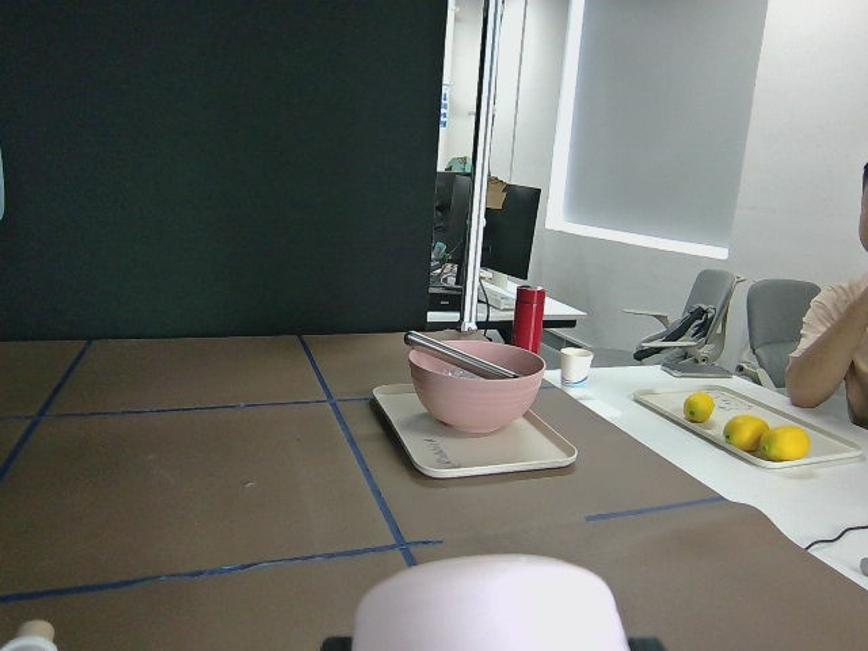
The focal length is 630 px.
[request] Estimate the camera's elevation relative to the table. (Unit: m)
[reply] 0.355 m
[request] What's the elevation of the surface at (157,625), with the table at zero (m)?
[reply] 0.000 m
